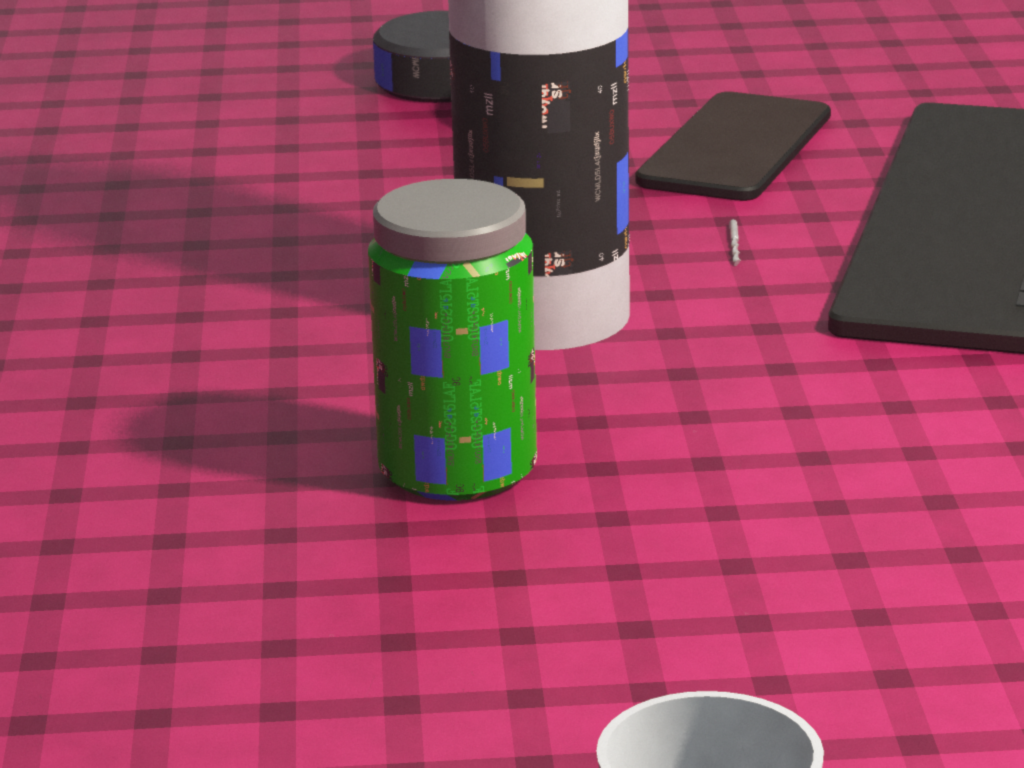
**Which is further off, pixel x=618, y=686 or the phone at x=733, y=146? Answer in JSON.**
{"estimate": "phone at x=733, y=146"}

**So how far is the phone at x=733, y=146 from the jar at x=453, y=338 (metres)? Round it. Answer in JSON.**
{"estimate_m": 0.5}

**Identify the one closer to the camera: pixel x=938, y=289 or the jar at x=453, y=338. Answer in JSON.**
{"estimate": "jar at x=453, y=338"}

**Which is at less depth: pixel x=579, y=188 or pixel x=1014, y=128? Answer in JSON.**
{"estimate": "pixel x=579, y=188"}

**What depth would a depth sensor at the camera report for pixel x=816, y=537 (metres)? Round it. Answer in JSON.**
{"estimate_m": 1.2}

